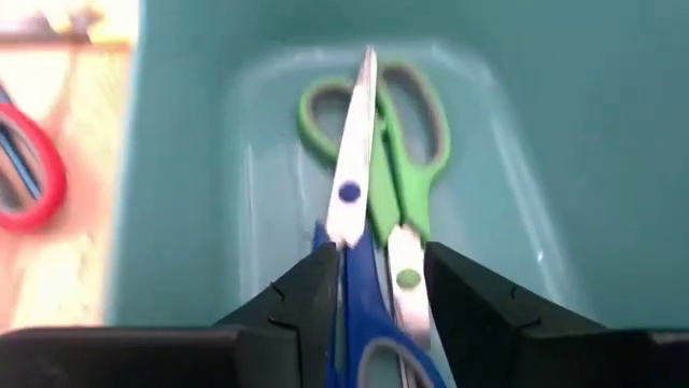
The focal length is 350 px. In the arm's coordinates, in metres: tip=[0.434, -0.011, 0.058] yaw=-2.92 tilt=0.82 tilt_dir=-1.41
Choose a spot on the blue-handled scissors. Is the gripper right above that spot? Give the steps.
Blue-handled scissors: at (361, 286)
Where the gripper would land: (367, 278)
Error right in the picture ≈ -0.002 m
Error up in the picture ≈ -0.004 m
Picture right, in the arm's axes = (cos(yaw), sin(yaw)) = (cos(-2.92), sin(-2.92)) = (-0.976, -0.220)
Picture up, in the arm's axes = (-sin(yaw), cos(yaw)) = (0.220, -0.976)
Move = error right · picture right + error up · picture up = -0.002 · (-0.976, -0.220) + (-0.004) · (0.220, -0.976) = (0.001, 0.004) m
Goal = tip + move = (0.434, -0.011) + (0.001, 0.004) = (0.435, -0.007) m
Distance to move = √(0.001² + 0.004²) = 0.004 m
Lined up (within 0.02 m)? 0.004 < 0.02, so yes
